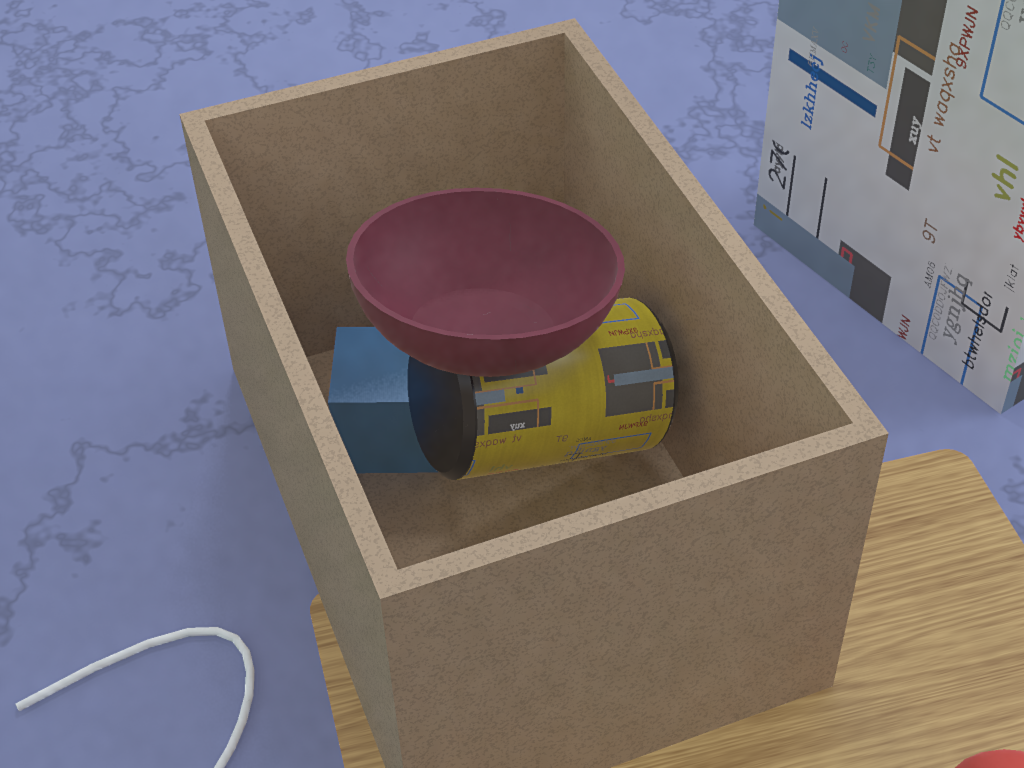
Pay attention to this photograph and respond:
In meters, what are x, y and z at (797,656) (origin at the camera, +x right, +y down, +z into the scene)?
(0.123, 0.117, 0.689)

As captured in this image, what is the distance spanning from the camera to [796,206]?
2.946 ft

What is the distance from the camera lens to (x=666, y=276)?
2.447 ft

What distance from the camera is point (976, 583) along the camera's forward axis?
2.487 feet

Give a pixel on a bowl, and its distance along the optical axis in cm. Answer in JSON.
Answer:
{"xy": [484, 278], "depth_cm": 73.5}

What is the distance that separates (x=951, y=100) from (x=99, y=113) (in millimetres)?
549

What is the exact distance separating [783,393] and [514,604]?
153 mm

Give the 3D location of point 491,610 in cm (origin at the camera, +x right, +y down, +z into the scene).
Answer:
(-0.7, 8.2, 58.0)

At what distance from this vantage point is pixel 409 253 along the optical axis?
72.5 centimetres

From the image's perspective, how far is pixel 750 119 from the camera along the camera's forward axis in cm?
101.3

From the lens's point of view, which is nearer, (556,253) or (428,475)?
(556,253)

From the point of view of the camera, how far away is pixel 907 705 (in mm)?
713

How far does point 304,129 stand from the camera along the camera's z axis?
2.512 ft

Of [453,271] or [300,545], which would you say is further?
[300,545]

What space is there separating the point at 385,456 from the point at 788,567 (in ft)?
0.793

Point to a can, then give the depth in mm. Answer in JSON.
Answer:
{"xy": [552, 403], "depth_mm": 716}

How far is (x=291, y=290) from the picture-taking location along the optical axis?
0.832 metres

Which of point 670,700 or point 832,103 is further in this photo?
point 832,103

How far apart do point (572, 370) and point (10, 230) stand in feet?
1.344
